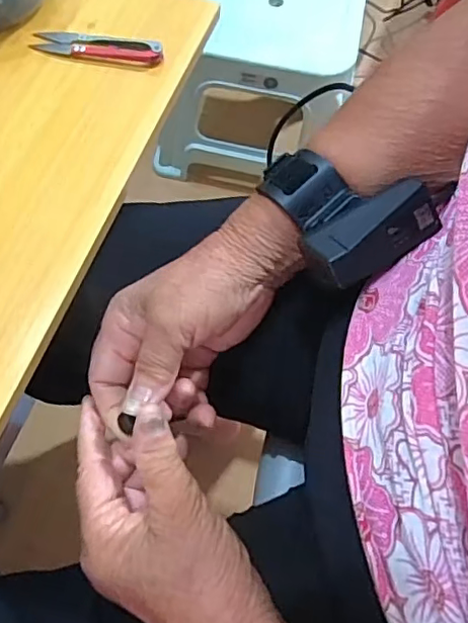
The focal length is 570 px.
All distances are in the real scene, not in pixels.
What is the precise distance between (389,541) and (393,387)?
0.060 m

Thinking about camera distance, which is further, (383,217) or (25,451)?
(25,451)

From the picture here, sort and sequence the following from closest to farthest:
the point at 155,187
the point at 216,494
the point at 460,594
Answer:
1. the point at 460,594
2. the point at 216,494
3. the point at 155,187

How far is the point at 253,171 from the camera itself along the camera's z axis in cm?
91.5

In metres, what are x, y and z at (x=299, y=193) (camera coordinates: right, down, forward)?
(0.035, -0.065, 0.306)

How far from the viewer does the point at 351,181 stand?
0.309 meters

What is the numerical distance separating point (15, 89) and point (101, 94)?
6.4cm

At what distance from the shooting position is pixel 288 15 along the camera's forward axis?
77.9 centimetres

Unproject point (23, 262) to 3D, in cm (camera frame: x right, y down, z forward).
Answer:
(-13.3, -3.1, 34.6)

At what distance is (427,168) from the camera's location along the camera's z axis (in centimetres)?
30.8

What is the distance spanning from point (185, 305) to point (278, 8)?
648 mm

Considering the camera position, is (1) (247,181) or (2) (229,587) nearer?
(2) (229,587)

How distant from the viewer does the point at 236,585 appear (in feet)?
0.892

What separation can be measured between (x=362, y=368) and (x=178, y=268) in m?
0.111

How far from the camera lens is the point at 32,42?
41.0cm

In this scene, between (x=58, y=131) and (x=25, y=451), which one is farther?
(x=25, y=451)

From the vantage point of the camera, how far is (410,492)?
9.12 inches

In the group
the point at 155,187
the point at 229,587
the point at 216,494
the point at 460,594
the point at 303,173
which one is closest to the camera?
the point at 460,594

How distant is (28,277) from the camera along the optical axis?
1.126ft

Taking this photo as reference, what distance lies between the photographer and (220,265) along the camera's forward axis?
1.021 ft

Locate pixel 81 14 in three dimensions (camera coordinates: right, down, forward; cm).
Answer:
(-12.1, -23.8, 42.3)

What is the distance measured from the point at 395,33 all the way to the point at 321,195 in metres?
1.005
